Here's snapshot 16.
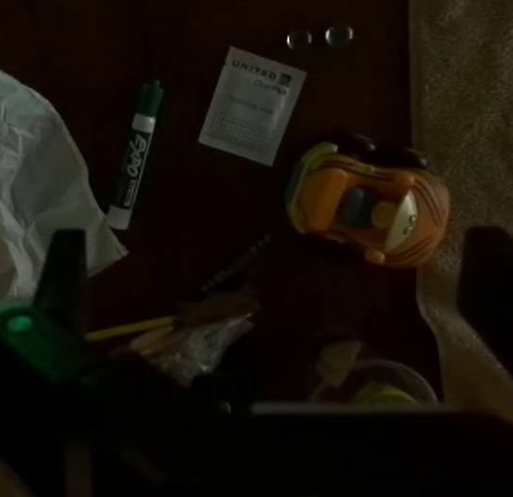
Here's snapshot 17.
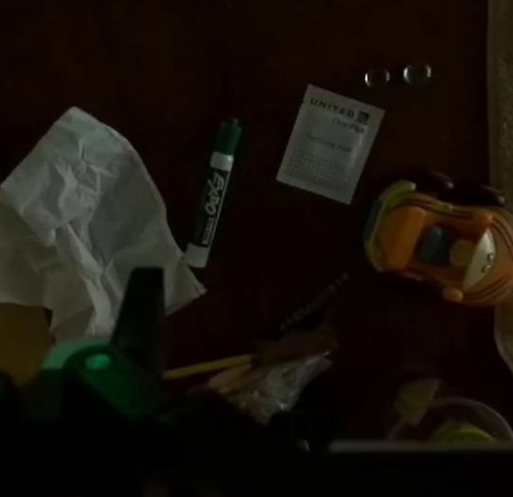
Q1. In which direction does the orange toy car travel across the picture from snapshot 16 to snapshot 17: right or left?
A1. right

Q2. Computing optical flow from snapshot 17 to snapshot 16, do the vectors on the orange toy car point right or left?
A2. left

